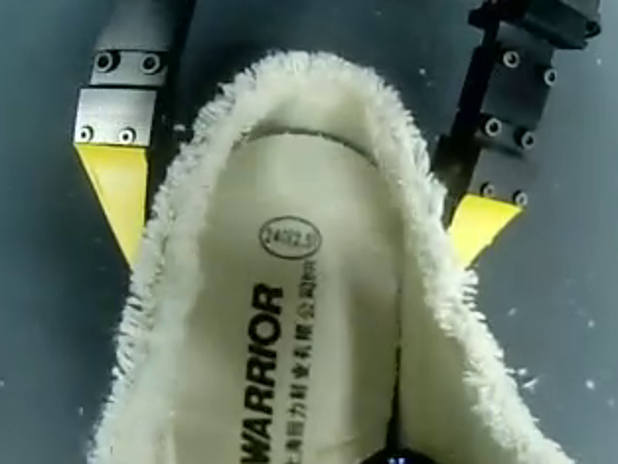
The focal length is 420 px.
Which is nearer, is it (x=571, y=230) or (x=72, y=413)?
(x=72, y=413)

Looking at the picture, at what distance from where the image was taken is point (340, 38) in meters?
0.16

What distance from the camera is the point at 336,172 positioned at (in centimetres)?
11.8

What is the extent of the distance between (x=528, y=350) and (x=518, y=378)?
1.3cm

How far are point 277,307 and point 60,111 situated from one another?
111mm

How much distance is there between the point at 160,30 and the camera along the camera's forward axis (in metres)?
0.09

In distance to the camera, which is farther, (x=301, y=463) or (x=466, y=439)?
(x=301, y=463)

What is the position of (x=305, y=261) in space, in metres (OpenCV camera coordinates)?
(-0.001, 0.008, 0.116)

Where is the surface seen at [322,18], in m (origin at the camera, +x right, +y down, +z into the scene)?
(0.002, -0.088, 0.157)

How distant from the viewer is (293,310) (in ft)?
0.37

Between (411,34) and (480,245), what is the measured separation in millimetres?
105

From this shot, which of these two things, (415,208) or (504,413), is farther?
(415,208)

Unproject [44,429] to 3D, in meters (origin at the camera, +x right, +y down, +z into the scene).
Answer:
(-0.097, 0.061, 0.113)

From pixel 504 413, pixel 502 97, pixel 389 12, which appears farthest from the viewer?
pixel 389 12

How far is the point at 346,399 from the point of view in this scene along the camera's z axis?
0.366 feet

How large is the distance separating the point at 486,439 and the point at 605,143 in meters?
0.19

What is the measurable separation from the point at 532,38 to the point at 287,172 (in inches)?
3.07

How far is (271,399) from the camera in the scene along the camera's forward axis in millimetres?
109

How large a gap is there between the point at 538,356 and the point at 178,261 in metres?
0.15

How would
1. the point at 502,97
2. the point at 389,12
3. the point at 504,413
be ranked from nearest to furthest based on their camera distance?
the point at 504,413
the point at 502,97
the point at 389,12

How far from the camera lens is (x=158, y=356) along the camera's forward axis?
92 millimetres

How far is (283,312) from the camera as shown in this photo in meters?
0.11

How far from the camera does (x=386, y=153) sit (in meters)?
0.11
